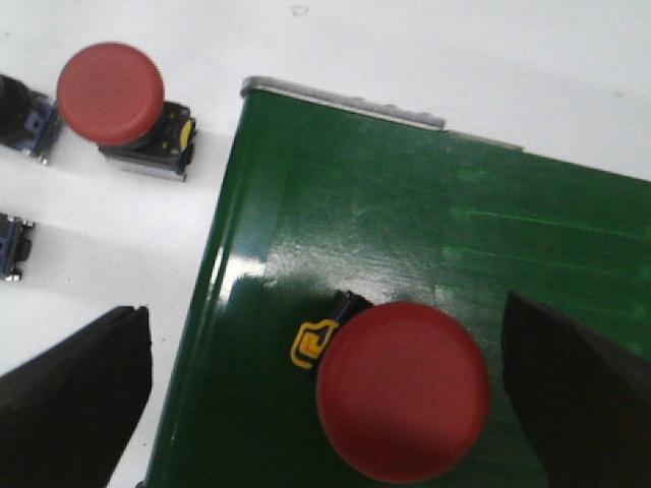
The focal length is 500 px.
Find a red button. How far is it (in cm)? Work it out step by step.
Location: (403, 390)
Edges: (317, 392), (488, 392)
Span in pixels = 488 - 317 = 171 px
Real span ≈ 4.4 cm
Depth = focal length × real span / span in pixels = 500 × 4.4 / 171 = 12.9 cm
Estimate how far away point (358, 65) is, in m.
0.27
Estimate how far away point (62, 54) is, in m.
0.26
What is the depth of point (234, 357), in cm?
18.0
